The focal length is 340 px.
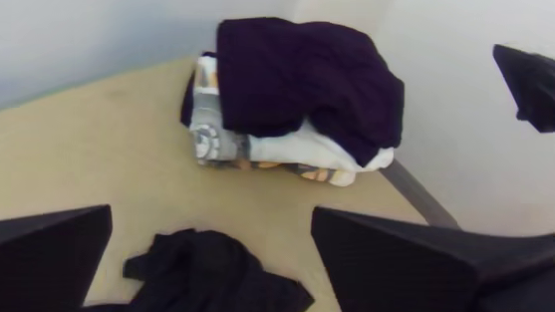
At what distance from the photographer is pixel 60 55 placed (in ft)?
1.417

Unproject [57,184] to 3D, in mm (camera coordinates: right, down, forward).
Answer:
(-255, 39, 343)

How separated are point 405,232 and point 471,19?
5.565 ft

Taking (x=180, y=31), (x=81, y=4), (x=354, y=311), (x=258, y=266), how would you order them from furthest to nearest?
(x=180, y=31) → (x=81, y=4) → (x=258, y=266) → (x=354, y=311)

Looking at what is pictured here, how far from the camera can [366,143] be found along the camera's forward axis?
17.90 inches

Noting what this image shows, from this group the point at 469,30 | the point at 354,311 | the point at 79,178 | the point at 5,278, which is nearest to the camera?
the point at 5,278

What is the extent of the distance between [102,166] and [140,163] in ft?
0.168

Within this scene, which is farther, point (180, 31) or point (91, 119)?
point (180, 31)

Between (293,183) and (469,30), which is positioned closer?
(293,183)

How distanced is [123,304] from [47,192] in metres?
0.162

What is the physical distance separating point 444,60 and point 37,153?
1693 mm

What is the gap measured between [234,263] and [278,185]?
0.617ft

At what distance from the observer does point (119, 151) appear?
414 mm

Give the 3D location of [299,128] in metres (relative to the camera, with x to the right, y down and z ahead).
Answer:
(0.030, -0.037, 0.459)

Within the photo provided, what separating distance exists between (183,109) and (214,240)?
24.8 centimetres

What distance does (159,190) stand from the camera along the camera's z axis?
403 mm

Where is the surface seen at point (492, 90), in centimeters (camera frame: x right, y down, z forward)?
(105.8, -28.1, 140.5)

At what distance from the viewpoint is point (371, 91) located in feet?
1.515

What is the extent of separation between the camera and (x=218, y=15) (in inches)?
26.75

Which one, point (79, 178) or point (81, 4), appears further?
point (81, 4)

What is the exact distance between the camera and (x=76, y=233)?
0.075m

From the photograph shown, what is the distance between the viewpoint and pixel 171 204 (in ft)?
1.305

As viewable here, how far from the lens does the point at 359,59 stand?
47.0cm
